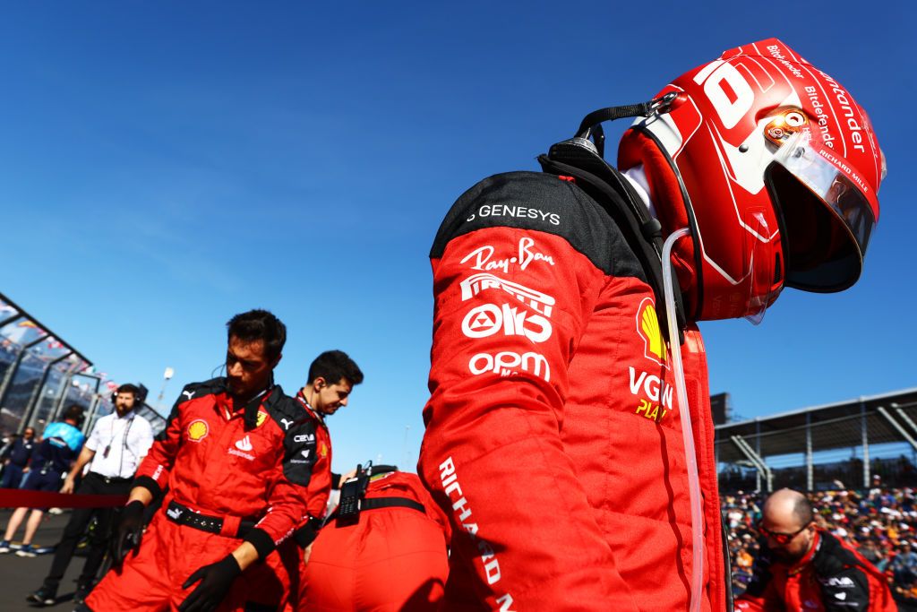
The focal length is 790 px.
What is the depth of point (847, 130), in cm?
148.6
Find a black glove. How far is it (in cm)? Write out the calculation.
Position in the image: (127, 531)
Endpoints: (116, 564), (139, 500)
Size in pixels = √((139 − 116)² + (564 − 500)²) = 68 px
Physical size ≈ 23.3 cm
Depth = focal length × physical size / size in pixels = 790 × 23.3 / 68 = 270.7 cm
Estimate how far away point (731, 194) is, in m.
1.365
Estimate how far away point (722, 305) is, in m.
1.407
